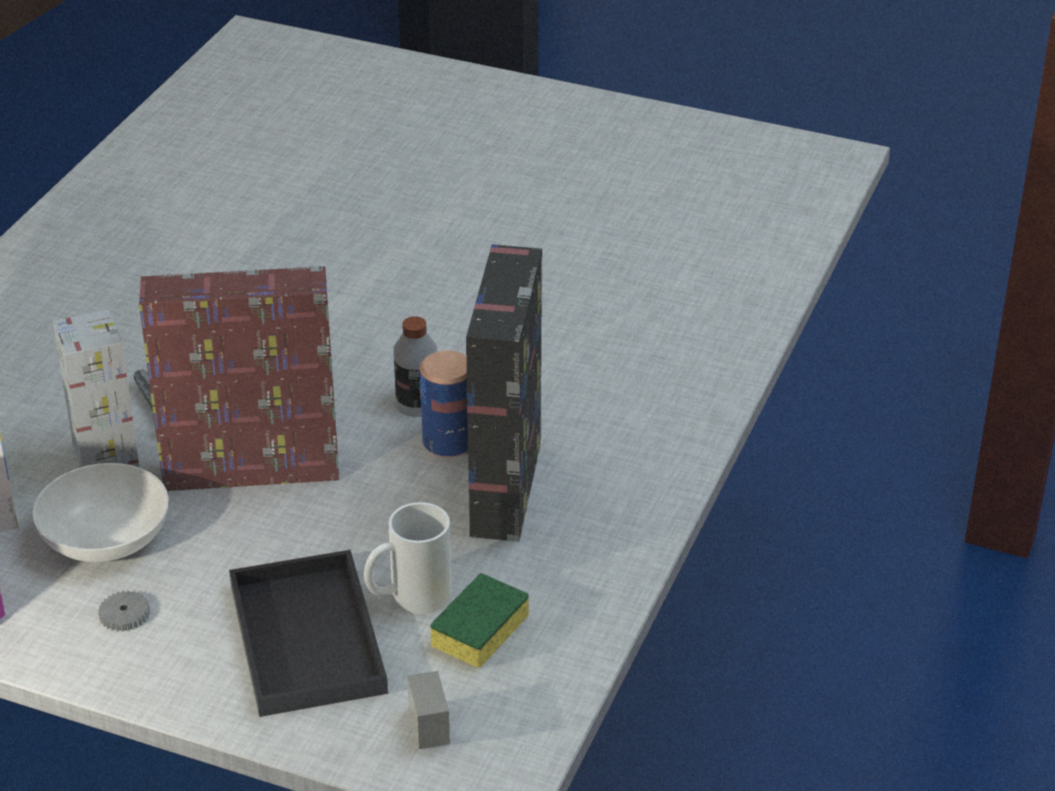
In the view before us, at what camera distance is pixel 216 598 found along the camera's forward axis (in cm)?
249.8

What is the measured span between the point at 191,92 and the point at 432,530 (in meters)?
1.181

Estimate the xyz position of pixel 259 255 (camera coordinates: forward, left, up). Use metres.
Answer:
(3.046, 0.372, 0.195)

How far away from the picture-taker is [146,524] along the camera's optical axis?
2587 millimetres

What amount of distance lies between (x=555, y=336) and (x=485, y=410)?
0.455m

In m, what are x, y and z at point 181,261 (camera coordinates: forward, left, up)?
(3.033, 0.479, 0.186)

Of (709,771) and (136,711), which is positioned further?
(709,771)

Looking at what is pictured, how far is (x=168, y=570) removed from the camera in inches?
99.81

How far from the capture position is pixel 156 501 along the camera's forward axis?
2.594 m

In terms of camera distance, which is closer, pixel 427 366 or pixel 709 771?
pixel 427 366

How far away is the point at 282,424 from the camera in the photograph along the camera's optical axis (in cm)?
260.1

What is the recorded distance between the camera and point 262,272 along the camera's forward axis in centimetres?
252.4

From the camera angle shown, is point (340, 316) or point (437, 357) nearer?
point (437, 357)

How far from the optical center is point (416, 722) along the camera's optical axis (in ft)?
7.567

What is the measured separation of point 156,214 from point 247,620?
0.865 m

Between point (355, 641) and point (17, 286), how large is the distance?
0.855 metres

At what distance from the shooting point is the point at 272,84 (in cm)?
341.7
